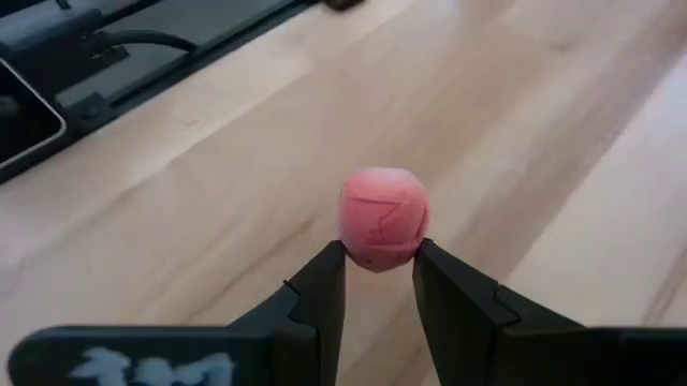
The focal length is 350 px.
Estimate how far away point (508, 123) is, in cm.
16.7
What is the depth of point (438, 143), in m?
0.162
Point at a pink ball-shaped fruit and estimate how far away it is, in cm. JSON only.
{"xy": [383, 218], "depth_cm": 9.3}
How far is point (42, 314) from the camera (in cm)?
12.6
